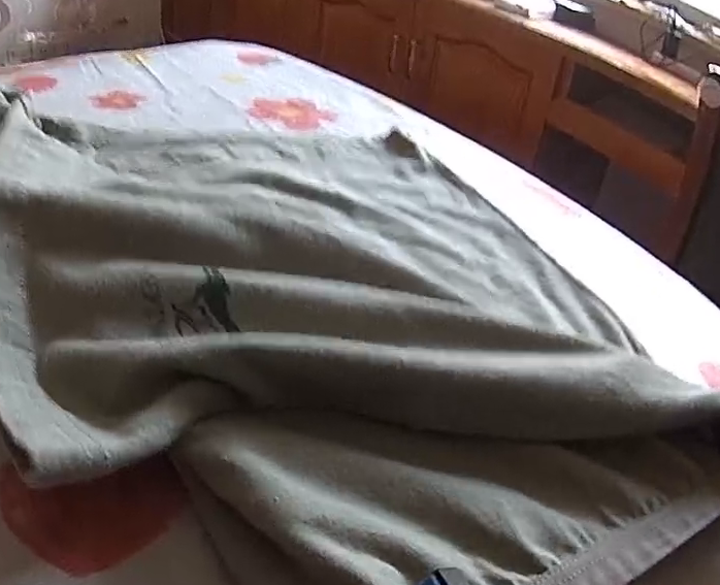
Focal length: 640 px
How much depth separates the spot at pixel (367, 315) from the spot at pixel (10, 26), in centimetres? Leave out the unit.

157.7

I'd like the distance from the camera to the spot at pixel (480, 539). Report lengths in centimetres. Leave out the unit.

15.1

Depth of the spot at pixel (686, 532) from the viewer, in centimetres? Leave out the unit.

17.0

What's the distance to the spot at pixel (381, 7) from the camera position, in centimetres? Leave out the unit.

155.8

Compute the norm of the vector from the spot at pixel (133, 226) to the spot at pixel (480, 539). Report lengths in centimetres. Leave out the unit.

14.2

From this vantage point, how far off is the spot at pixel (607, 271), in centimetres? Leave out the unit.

30.5

